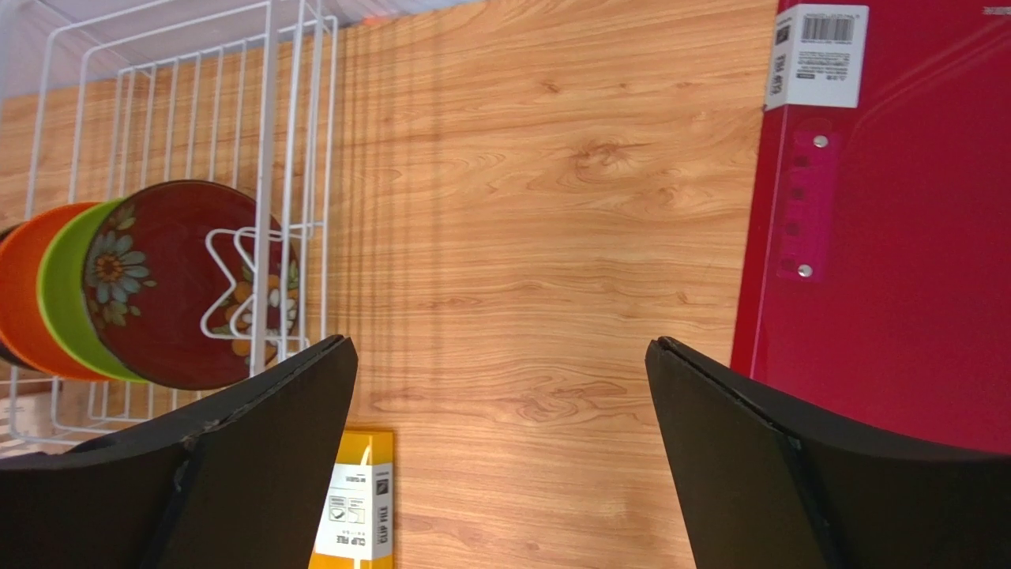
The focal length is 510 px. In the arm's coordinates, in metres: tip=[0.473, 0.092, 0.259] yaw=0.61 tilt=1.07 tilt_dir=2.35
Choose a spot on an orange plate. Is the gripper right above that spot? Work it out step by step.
Orange plate: at (26, 337)
Where the gripper would land: (597, 355)
Error right in the image ~ -0.410 m
Error up in the image ~ 0.014 m
Image right, in the arm's axes = (cos(yaw), sin(yaw)) = (cos(0.61), sin(0.61)) = (0.820, 0.573)
Image up, in the arm's axes = (-sin(yaw), cos(yaw)) = (-0.573, 0.820)
Move = error right * image right + error up * image up = -0.410 * (0.820, 0.573) + 0.014 * (-0.573, 0.820) = (-0.344, -0.223) m
Target = tip + move = (0.473, 0.092) + (-0.344, -0.223) = (0.129, -0.131) m
Distance to move = sqrt((-0.344)**2 + (-0.223)**2) = 0.410 m
Lined up (within 0.02 m)? 0.410 >= 0.02, so no
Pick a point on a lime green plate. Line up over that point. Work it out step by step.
Lime green plate: at (61, 301)
Where the gripper would land: (597, 355)
Error right in the image ~ -0.361 m
Error up in the image ~ 0.038 m
Image right, in the arm's axes = (cos(yaw), sin(yaw)) = (cos(0.61), sin(0.61)) = (0.820, 0.573)
Image up, in the arm's axes = (-sin(yaw), cos(yaw)) = (-0.573, 0.820)
Move = error right * image right + error up * image up = -0.361 * (0.820, 0.573) + 0.038 * (-0.573, 0.820) = (-0.318, -0.176) m
Target = tip + move = (0.473, 0.092) + (-0.318, -0.176) = (0.155, -0.084) m
Distance to move = sqrt((-0.318)**2 + (-0.176)**2) = 0.363 m
Lined up before moving (within 0.02 m)? 0.363 >= 0.02, so no
